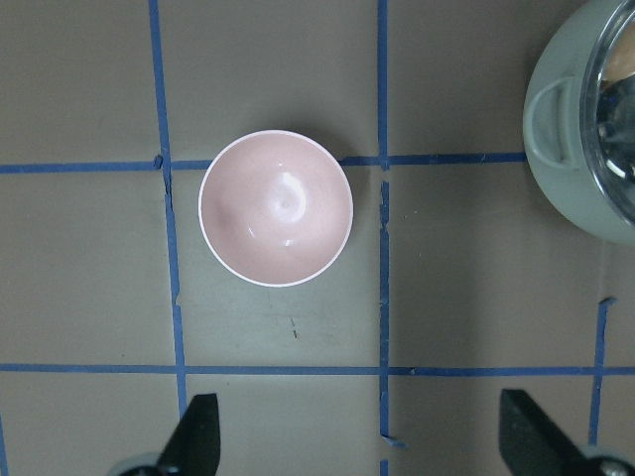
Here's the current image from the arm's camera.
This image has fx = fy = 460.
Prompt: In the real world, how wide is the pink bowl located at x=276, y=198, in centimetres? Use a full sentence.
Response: The width of the pink bowl located at x=276, y=198 is 14.6 cm.

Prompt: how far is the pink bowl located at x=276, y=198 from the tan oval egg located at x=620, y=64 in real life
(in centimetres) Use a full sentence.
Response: The tan oval egg located at x=620, y=64 and the pink bowl located at x=276, y=198 sit about 34.4 cm from each other.

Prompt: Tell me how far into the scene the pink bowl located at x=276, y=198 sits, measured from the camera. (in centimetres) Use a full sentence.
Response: From where the picture was taken, the pink bowl located at x=276, y=198 is about 49.9 cm away.

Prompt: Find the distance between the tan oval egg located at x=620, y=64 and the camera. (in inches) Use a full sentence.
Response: The camera is separated from the tan oval egg located at x=620, y=64 by 15.8 in.

